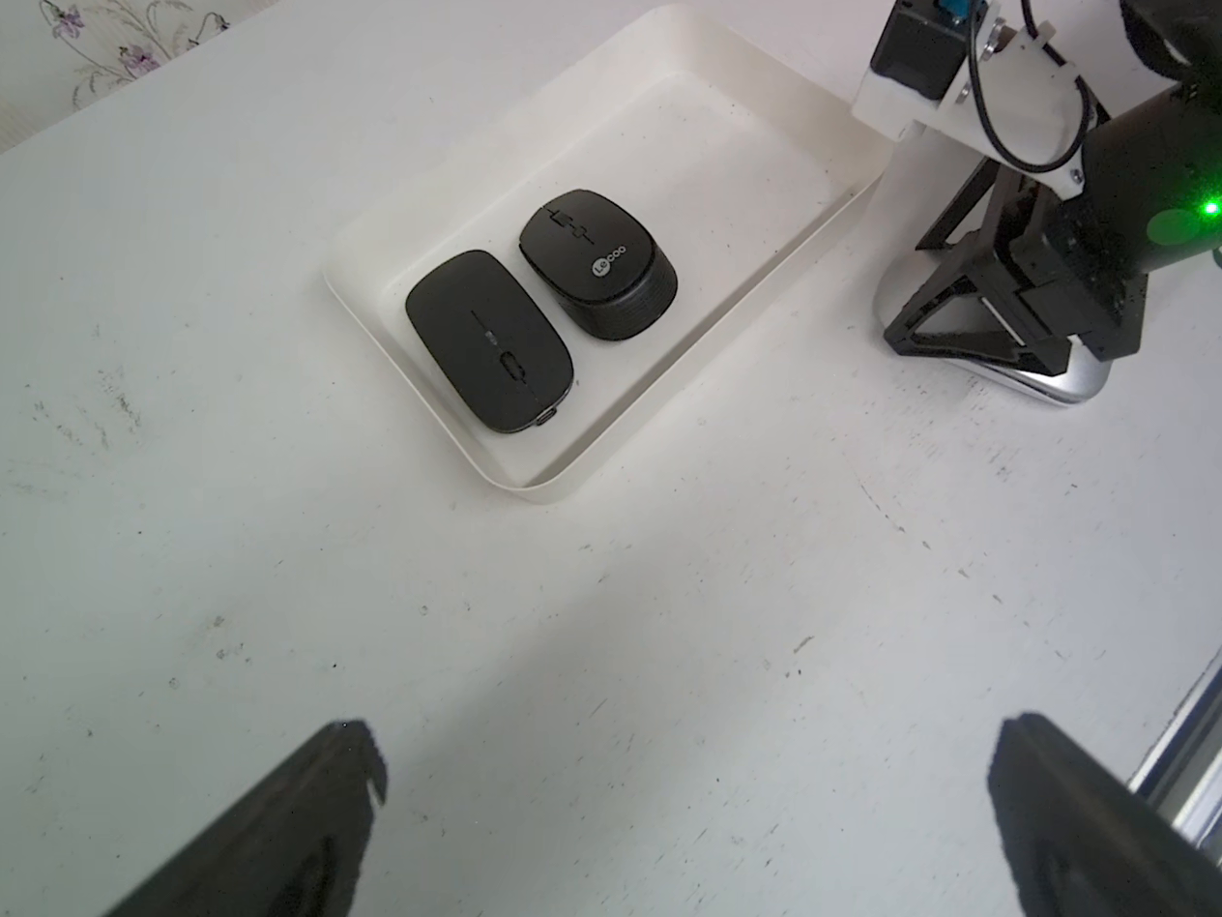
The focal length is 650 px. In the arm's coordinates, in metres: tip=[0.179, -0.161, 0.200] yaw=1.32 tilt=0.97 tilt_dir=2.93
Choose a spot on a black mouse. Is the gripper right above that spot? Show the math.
Black mouse: pixel (495, 344)
Where the gripper would land: (718, 755)
Gap right in the picture ≈ -0.109 m
Gap up in the picture ≈ 0.172 m
Picture right, in the arm's axes = (cos(yaw), sin(yaw)) = (cos(1.32), sin(1.32)) = (0.248, 0.969)
Picture up, in the arm's axes = (-sin(yaw), cos(yaw)) = (-0.969, 0.248)
Move = gap right × picture right + gap up × picture up = -0.109 × (0.248, 0.969) + 0.172 × (-0.969, 0.248) = (-0.194, -0.063) m
New position = tip + move = (0.179, -0.161) + (-0.194, -0.063) = (-0.015, -0.224) m
Distance to move = √((-0.194)² + (-0.063)²) = 0.204 m
Lined up (within 0.02 m)? 0.204 ≥ 0.02, so no
